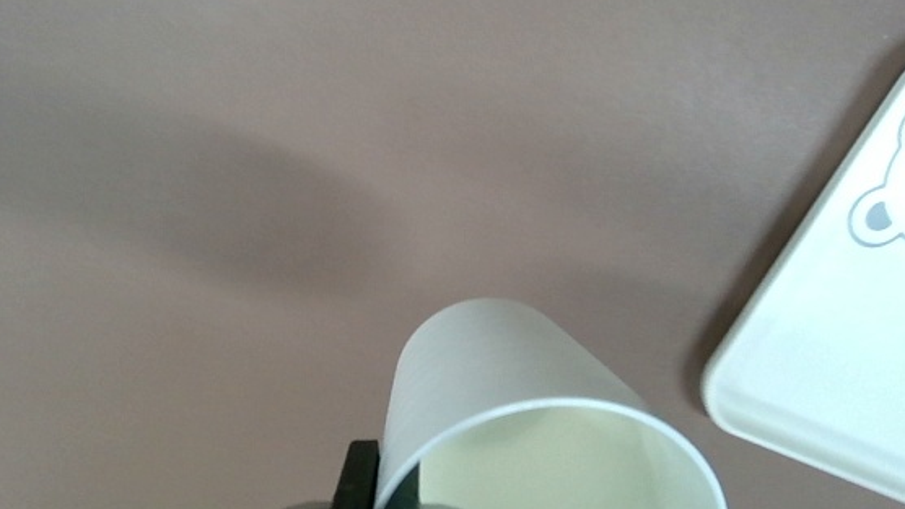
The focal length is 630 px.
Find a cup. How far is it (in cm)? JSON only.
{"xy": [516, 426], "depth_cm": 21.2}
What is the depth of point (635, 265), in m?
0.32
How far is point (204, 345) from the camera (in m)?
0.33
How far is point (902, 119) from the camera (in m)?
0.29
